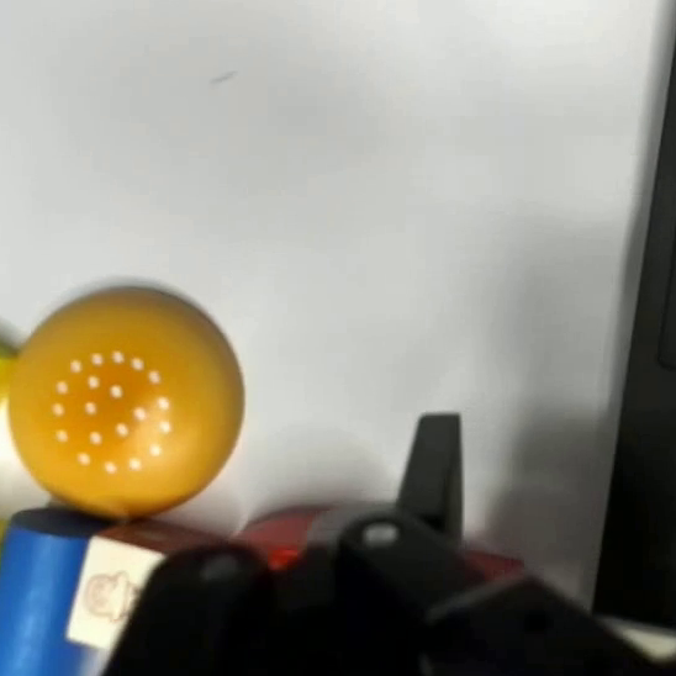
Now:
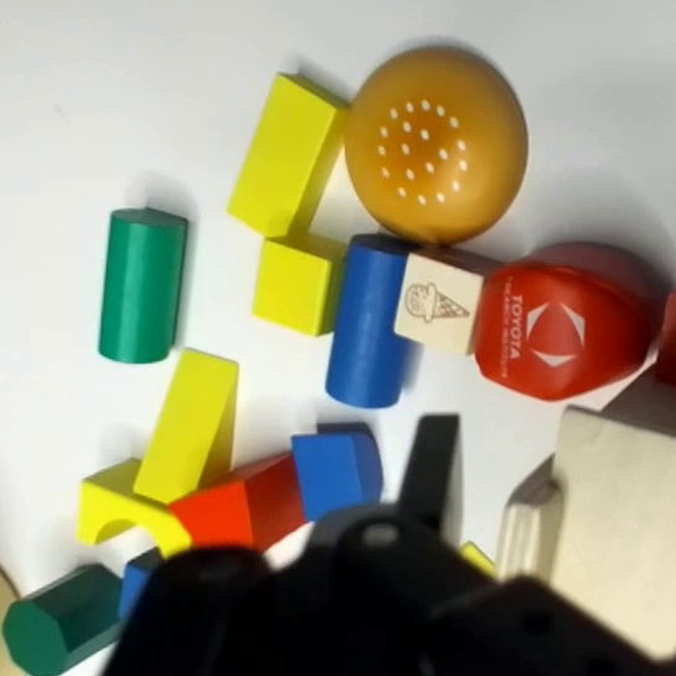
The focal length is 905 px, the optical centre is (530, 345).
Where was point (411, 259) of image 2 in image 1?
[94, 543]
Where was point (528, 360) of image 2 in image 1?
hidden
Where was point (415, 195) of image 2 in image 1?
[101, 462]
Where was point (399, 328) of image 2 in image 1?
[74, 632]
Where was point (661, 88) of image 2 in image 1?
[396, 340]
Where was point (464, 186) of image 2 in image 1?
[166, 451]
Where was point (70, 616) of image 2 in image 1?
out of view
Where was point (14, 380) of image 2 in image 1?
out of view
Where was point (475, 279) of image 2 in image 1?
hidden
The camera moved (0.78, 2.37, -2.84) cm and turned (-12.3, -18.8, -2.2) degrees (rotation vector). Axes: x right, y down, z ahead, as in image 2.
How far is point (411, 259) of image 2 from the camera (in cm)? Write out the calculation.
Same point in image 1: (94, 543)
Lens distortion: small
Without the rotation = (94, 543) rotated by (12.3, 18.8, 2.2) degrees = (423, 326)
Disparity in y = 326 - 259 = 67 px
Pixels from centre = 326 - 345 = -19 px
Depth = (focal length · move down - pixels from centre · move ahead) / disparity = (905 · 2.37 - (-19) · (-2.84)) / 67 = (2144.85 - 53.96) / 67 = 2090.89 / 67 = 31.2 cm
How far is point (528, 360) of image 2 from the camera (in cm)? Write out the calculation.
Same point in image 1: hidden, so can't triangulate
Estimated depth ≈ 28.7 cm
